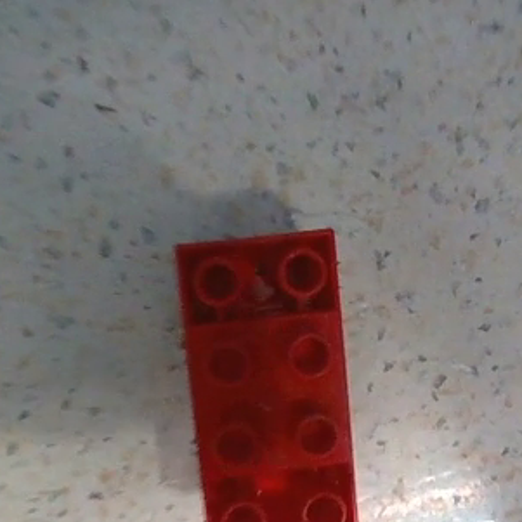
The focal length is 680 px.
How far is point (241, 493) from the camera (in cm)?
13.8
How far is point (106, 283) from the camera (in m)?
0.150
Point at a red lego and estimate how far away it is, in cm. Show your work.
Pixel: (259, 297)
Edge pixels: (192, 398), (345, 382)
Span in the image = sqrt((345 - 192)**2 + (398 - 382)**2) = 154 px
Actual span ~ 3.1 cm
Depth = focal length * actual span / span in the image = 680 * 3.1 / 154 = 13.7 cm
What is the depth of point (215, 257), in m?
0.130
